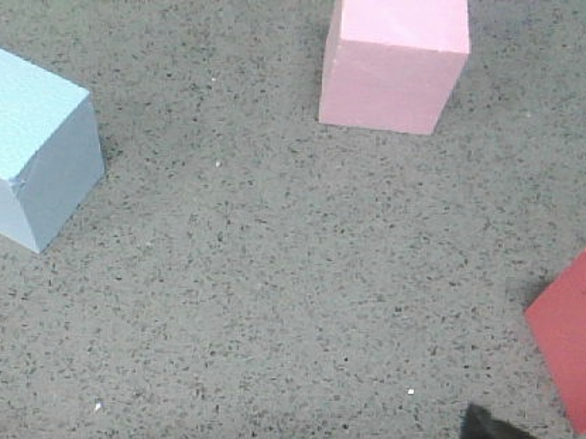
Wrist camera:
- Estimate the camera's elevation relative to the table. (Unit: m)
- 0.298 m
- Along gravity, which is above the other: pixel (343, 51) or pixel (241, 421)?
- pixel (343, 51)
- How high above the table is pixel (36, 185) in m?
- 0.044 m
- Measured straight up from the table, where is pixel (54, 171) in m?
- 0.041 m
